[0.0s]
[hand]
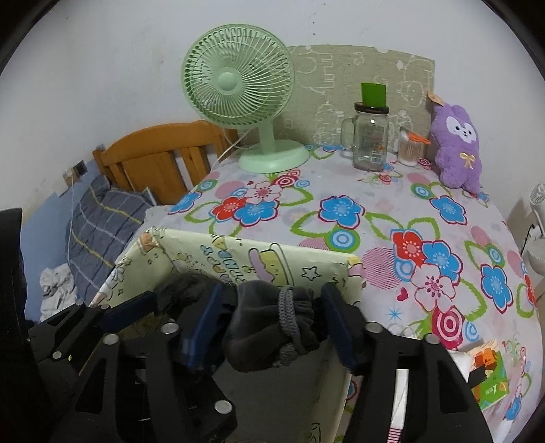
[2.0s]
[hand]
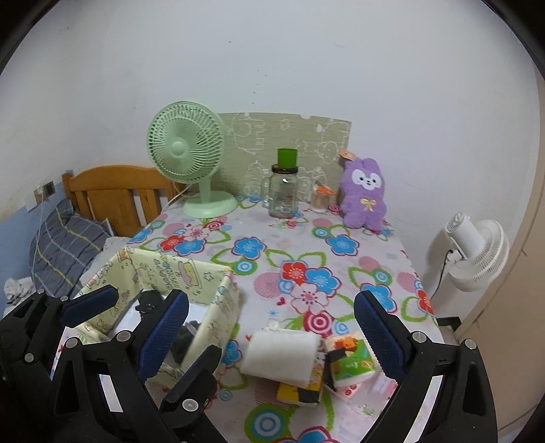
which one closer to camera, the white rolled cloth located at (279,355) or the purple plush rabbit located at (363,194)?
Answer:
The white rolled cloth, I think.
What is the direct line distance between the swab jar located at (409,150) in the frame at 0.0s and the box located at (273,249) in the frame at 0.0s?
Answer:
Straight line: 44.4 centimeters.
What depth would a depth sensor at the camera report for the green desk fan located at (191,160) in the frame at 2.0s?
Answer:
That's 44.6 centimeters.
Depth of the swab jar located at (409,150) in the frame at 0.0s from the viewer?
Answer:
The camera is 38.0 centimeters from the swab jar located at (409,150) in the frame at 0.0s.
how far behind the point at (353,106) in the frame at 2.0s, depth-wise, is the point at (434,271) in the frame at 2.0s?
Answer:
My estimate is 23.0 centimeters.
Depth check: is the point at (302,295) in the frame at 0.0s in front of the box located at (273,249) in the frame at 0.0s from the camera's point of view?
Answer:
yes
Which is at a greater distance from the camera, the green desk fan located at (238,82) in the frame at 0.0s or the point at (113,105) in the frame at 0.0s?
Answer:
Looks like the point at (113,105) in the frame at 0.0s.
